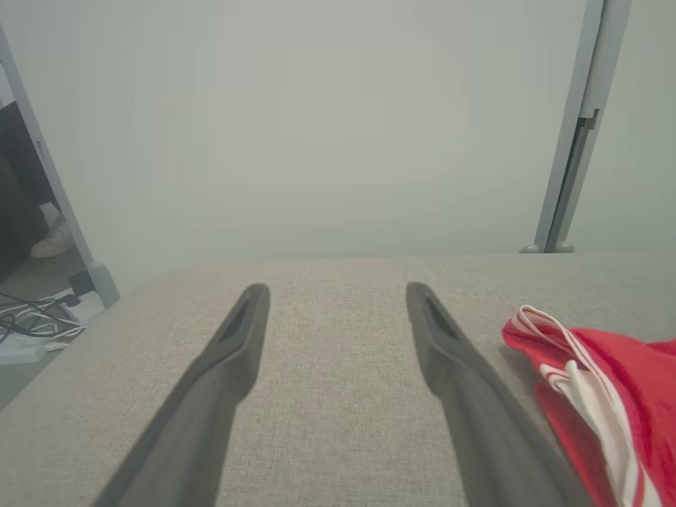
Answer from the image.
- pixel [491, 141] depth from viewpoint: 64 cm
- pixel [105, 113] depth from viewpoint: 61 cm
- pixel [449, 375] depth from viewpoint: 8 cm
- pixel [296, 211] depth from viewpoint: 70 cm
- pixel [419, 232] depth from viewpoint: 71 cm
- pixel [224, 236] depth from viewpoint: 72 cm
